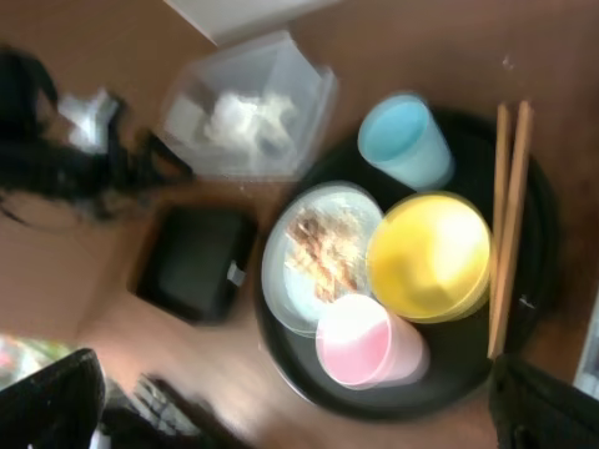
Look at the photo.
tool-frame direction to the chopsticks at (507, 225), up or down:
down
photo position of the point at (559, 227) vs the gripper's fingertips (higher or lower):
higher
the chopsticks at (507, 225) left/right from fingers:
190 mm right
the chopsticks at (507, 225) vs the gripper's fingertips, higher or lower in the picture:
higher
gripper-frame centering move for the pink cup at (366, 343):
61 mm right, 167 mm down
